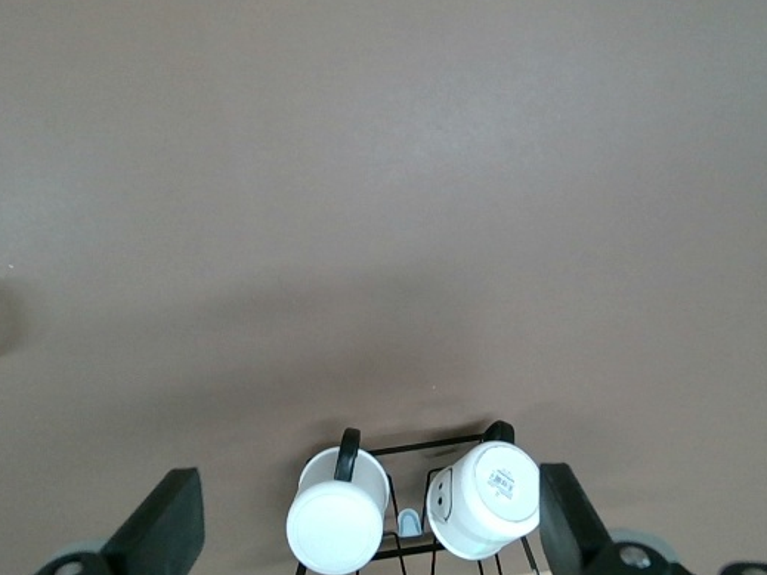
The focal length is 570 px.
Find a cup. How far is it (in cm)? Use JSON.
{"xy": [339, 507], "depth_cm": 50.6}
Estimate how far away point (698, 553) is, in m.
0.689
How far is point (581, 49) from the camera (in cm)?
60.5
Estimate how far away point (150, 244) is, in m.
0.619
